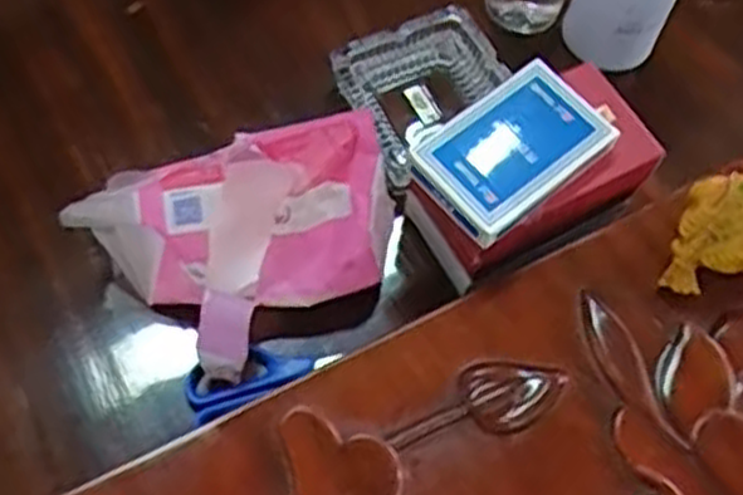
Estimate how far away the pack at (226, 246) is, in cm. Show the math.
Edge pixels: (134, 292), (376, 129)
Physical size ≈ 17.1 cm
Apparent size = √((376 - 134)² + (292 - 129)²) = 292 px
Focal length ≈ 910 px
Distance = focal length · physical size / apparent size = 910 · 17.1 / 292 = 53.3 cm
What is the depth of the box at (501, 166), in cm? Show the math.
Edge pixels: (437, 204), (574, 90)
Physical size ≈ 9.7 cm
Apparent size = √((574 - 437)² + (204 - 90)²) = 178 px
Distance = focal length · physical size / apparent size = 910 · 9.7 / 178 = 49.6 cm
